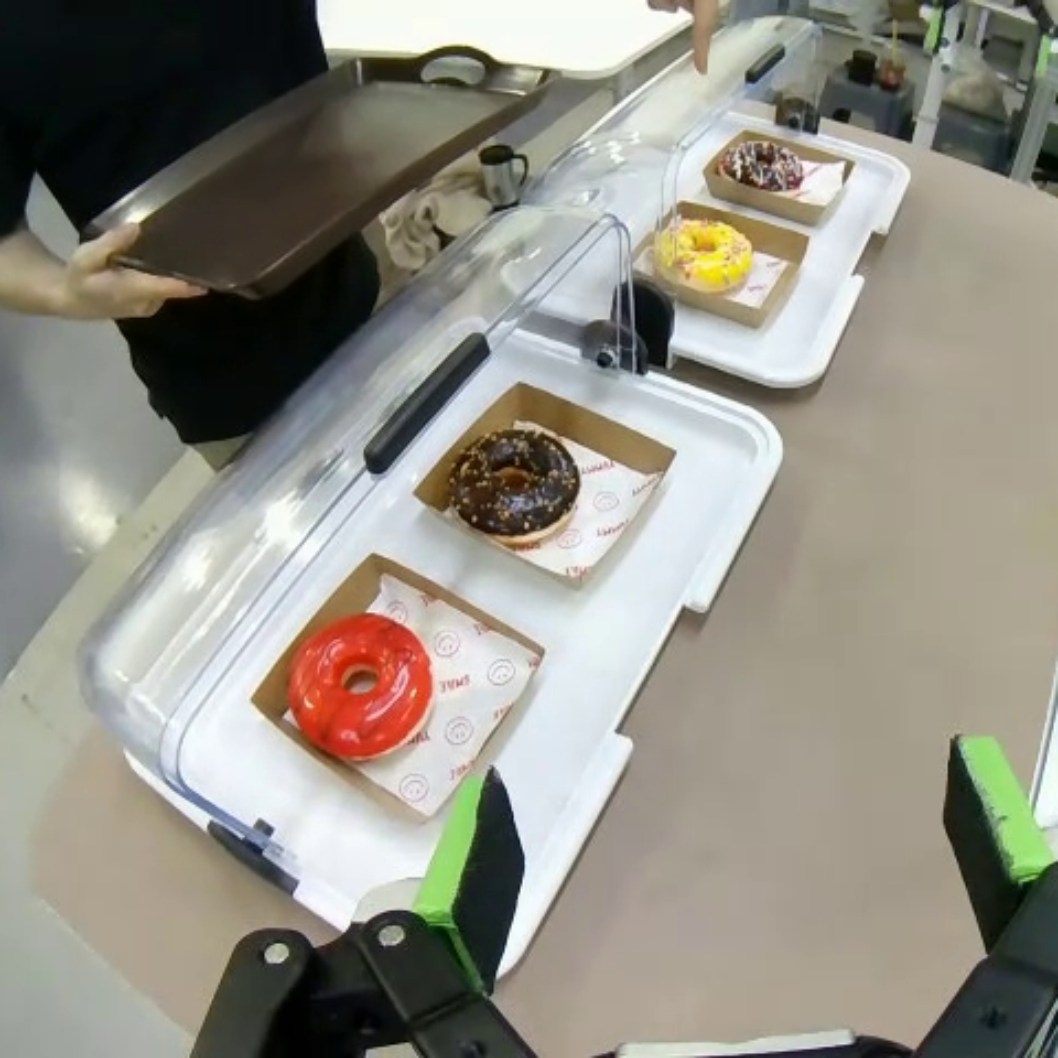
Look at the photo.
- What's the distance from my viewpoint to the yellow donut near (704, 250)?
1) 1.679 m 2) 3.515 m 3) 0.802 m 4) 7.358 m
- 3
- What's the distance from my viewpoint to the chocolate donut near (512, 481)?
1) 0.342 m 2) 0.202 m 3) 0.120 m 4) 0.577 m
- 4
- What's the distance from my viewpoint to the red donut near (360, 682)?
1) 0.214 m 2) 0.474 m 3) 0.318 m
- 2
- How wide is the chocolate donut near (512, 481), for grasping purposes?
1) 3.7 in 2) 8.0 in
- 1
